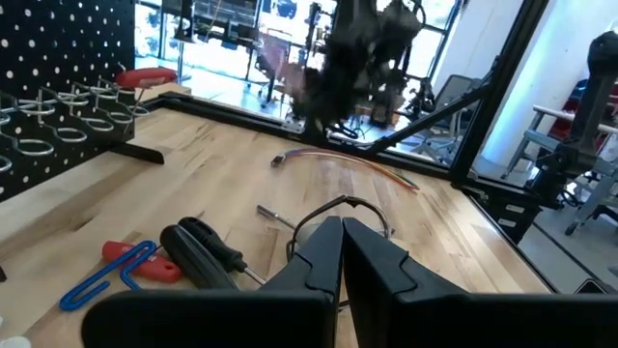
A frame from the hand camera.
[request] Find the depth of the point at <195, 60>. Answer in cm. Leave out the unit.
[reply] 346.3
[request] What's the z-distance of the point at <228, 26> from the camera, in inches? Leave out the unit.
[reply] 130.4
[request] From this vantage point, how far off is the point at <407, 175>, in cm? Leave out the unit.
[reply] 66.9
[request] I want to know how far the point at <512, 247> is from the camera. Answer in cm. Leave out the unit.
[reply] 47.5
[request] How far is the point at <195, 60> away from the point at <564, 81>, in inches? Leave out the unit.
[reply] 156.7
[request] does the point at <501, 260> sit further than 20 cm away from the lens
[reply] yes
